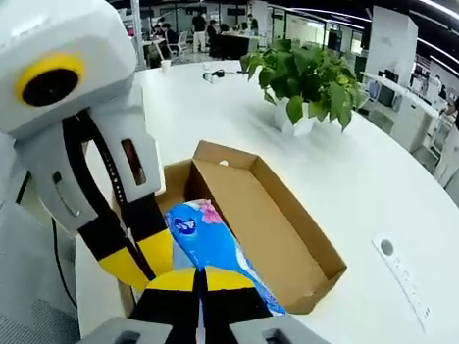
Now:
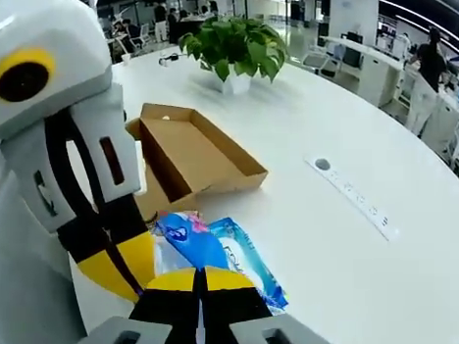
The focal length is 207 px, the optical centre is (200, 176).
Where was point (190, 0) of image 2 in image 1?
[231, 15]
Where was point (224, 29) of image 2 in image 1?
[305, 60]
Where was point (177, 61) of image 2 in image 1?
[223, 78]
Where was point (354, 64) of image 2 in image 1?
[387, 103]
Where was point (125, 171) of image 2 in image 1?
moved
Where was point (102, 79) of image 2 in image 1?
moved
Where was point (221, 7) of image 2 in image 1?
[261, 26]
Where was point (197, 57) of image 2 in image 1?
[263, 87]
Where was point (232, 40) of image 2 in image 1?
[309, 74]
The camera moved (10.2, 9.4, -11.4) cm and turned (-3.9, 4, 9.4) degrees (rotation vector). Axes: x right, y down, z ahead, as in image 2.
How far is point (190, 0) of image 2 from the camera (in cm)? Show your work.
Match in image 1: (231, 15)
Lens distortion: too large to triangulate
Depth ≈ 441.3 cm
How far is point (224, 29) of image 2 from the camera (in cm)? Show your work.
Match in image 1: (305, 60)
Lens distortion: too large to triangulate
Depth ≈ 50.1 cm
